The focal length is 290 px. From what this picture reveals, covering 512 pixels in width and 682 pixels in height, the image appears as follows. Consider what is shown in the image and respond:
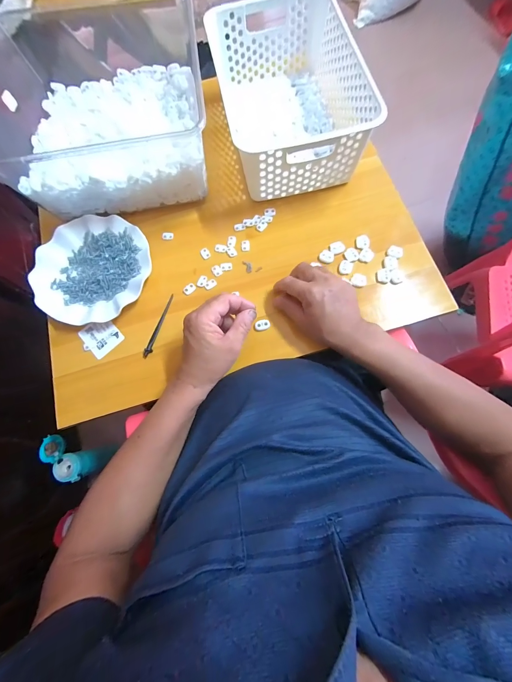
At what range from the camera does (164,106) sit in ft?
1.689

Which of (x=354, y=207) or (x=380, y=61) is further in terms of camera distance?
(x=380, y=61)

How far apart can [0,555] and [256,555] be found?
707 mm

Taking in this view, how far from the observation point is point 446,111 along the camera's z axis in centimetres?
160.3

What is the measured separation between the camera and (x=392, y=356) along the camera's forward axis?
359 mm

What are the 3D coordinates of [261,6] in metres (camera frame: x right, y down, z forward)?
(0.009, -0.540, 0.465)

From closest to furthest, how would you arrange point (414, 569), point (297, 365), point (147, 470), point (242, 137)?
point (414, 569), point (147, 470), point (297, 365), point (242, 137)

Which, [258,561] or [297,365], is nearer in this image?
[258,561]

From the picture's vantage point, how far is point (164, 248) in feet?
1.557

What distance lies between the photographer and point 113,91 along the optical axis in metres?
0.513

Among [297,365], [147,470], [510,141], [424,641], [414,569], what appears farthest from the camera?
[510,141]

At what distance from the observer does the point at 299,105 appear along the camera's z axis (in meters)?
0.521

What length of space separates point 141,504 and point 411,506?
0.265m

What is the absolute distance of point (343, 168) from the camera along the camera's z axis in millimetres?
450

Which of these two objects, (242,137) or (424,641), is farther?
(242,137)

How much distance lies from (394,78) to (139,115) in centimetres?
188.0

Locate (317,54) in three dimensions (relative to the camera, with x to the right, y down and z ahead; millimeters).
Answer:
(112, -523, 524)

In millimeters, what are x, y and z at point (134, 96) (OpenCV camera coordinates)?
(-215, -432, 509)

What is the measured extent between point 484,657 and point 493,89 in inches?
32.36

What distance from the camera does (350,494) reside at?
0.223 meters

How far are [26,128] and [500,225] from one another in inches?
39.76

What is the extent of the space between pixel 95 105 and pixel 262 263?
408mm

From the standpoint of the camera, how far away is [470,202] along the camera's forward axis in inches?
27.83
